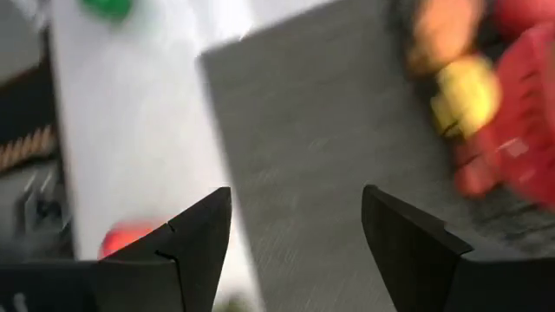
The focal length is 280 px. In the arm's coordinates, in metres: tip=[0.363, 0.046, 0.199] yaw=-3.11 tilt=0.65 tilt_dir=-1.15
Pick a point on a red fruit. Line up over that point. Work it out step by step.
Red fruit: pixel (519, 14)
Going straight down, the gripper lands at: (335, 213)
Error right in the image ~ 0.176 m
Error up in the image ~ 0.175 m
Image right, in the arm's axes = (cos(yaw), sin(yaw)) = (cos(-3.11), sin(-3.11)) = (-1.000, -0.032)
Image up, in the arm's axes = (-sin(yaw), cos(yaw)) = (0.032, -1.000)
Move = error right * image right + error up * image up = 0.176 * (-1.000, -0.032) + 0.175 * (0.032, -1.000) = (-0.170, -0.181) m
Target = tip + move = (0.363, 0.046) + (-0.170, -0.181) = (0.193, -0.135) m
Length of the move = sqrt((-0.170)**2 + (-0.181)**2) = 0.248 m
Lined up before moving (within 0.02 m)? 0.248 >= 0.02, so no
